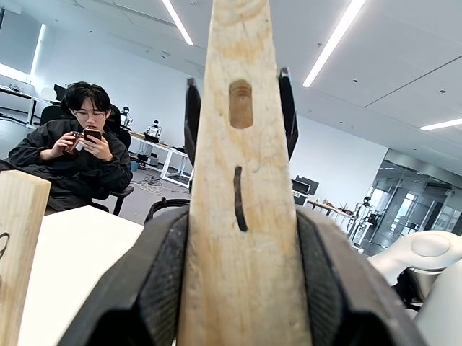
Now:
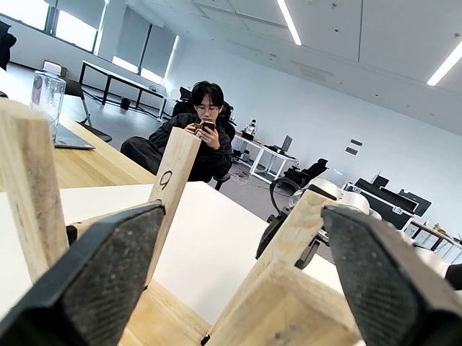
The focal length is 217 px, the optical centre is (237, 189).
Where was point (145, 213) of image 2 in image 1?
on the gripper
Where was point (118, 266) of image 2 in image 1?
on the gripper
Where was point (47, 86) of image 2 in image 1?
out of view
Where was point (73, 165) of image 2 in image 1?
out of view
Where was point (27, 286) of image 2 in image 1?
out of view
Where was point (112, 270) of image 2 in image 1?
on the gripper
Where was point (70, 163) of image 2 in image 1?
out of view
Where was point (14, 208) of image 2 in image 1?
out of view
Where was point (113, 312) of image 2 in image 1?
on the gripper
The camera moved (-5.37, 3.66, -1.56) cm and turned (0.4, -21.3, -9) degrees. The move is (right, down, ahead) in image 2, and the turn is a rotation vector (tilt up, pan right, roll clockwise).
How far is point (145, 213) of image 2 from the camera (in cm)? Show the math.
Match in image 1: it moves with the camera, so can't triangulate
Estimated depth ~ 8.2 cm
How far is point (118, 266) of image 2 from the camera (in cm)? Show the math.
Match in image 1: it moves with the camera, so can't triangulate
Estimated depth ~ 6.3 cm
